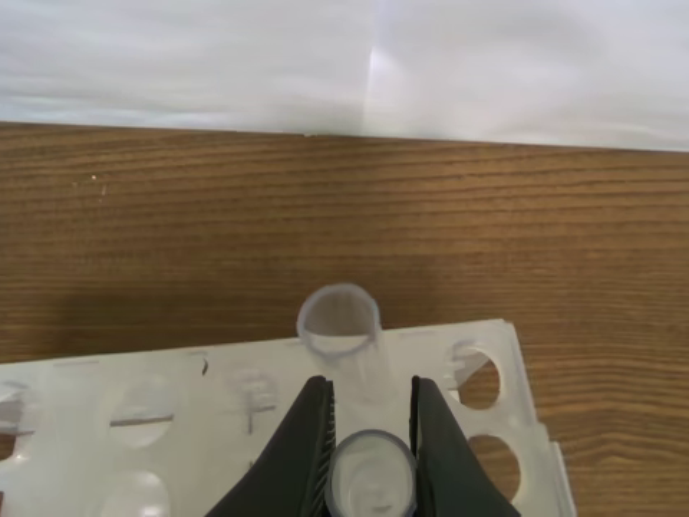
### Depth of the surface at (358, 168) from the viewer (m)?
Approximately 0.272 meters

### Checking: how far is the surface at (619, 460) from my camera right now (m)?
Approximately 0.202 meters

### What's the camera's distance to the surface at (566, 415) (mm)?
Approximately 211 millimeters

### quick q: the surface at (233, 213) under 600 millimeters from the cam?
Yep

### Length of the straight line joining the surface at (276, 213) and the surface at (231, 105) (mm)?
Approximately 67 millimeters

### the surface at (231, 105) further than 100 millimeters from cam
Yep

